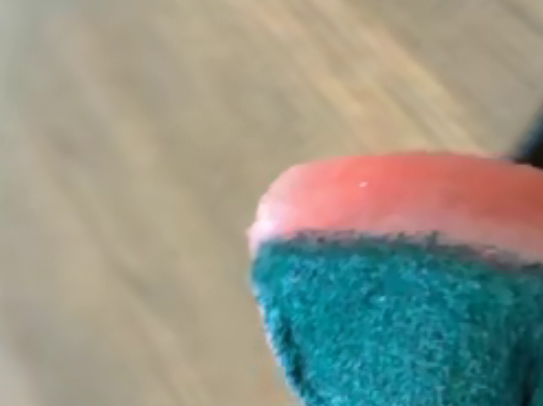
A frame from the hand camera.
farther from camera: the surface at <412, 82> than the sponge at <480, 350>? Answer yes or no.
Yes.
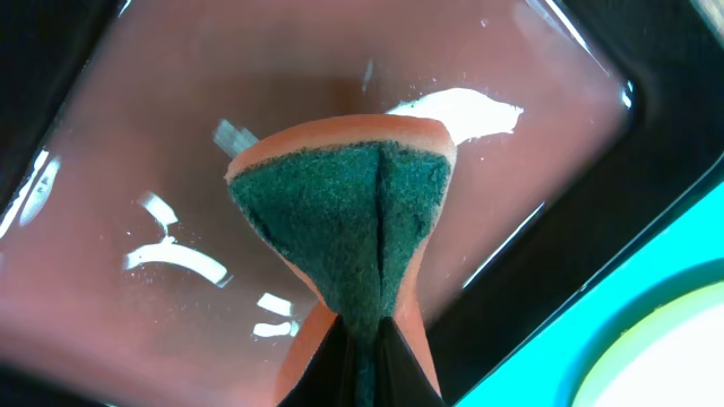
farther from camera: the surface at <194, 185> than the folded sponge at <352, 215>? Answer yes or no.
Yes.
